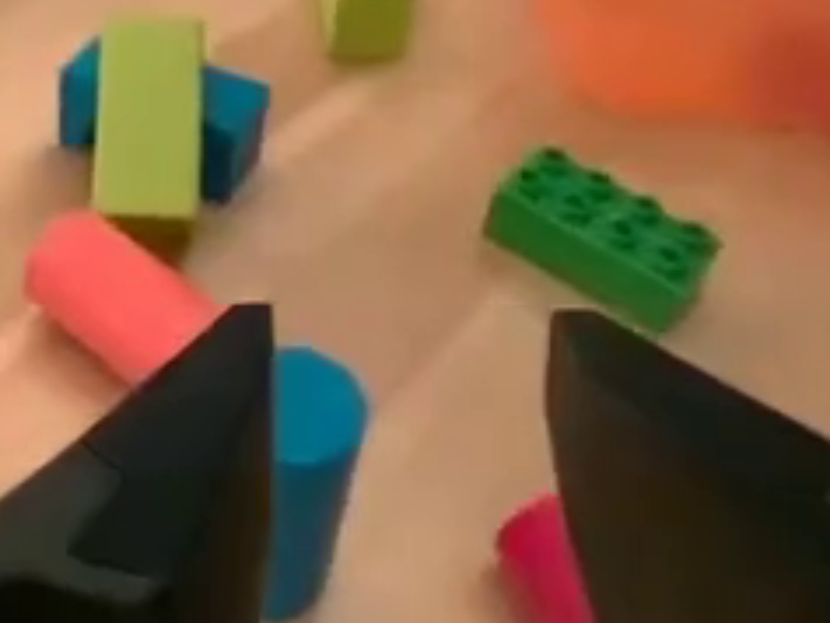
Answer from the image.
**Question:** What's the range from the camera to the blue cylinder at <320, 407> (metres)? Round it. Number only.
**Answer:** 0.22

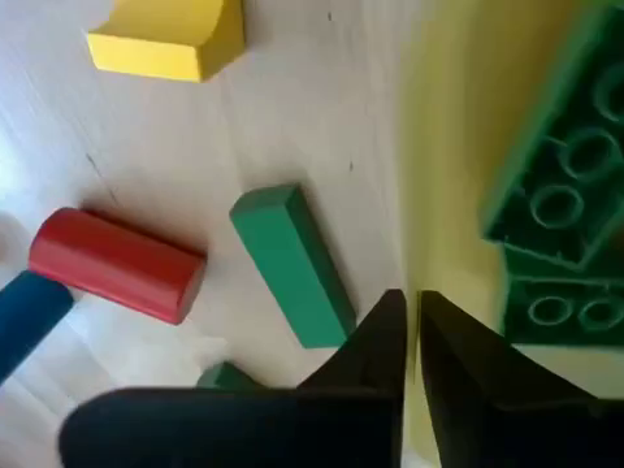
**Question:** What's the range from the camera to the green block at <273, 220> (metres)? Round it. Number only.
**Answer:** 0.14

